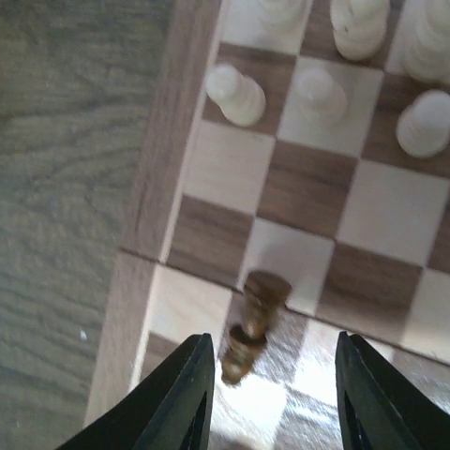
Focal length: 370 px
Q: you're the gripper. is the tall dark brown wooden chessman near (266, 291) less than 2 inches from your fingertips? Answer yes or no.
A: yes
